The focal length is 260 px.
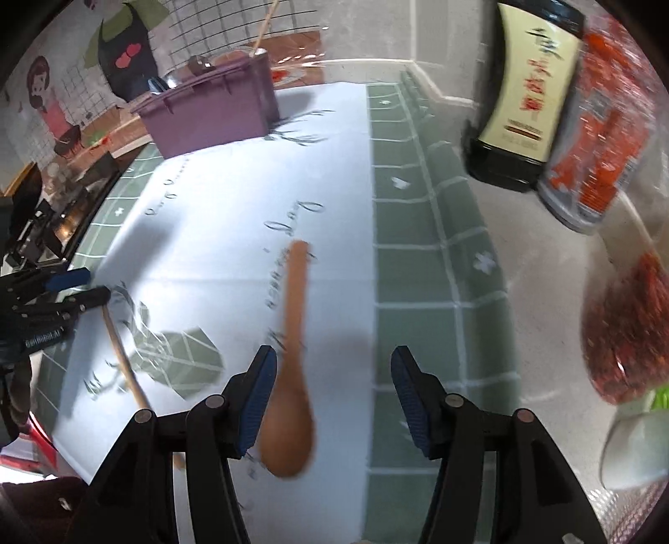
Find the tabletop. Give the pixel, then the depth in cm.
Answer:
[418, 268], 16.0 cm

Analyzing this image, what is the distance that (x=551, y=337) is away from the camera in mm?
128

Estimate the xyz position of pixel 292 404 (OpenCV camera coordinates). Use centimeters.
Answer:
(-2.3, 6.6, 13.0)

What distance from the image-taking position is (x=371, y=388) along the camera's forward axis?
0.426 ft

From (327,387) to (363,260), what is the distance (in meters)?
0.084

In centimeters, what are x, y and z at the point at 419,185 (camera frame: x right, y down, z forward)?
(7.3, -8.4, 19.9)

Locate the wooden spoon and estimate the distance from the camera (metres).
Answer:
(293, 364), 0.141 metres

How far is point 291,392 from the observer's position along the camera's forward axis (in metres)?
0.133

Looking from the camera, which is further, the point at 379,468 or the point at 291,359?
the point at 291,359

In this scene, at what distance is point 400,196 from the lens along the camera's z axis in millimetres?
197

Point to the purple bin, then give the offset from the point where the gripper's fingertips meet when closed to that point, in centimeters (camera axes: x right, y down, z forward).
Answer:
(209, 113), offset (-15.3, -24.6, 10.8)

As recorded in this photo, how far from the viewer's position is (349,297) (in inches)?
6.20

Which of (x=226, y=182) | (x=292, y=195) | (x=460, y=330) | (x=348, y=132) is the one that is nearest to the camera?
(x=460, y=330)

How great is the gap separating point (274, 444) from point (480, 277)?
15.5 centimetres

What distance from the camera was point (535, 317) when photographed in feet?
0.451

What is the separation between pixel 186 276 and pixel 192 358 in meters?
0.069

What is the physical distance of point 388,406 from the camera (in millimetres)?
123

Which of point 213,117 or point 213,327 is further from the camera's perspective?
point 213,117

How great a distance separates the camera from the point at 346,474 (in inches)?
4.24

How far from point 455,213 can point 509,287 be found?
66 millimetres
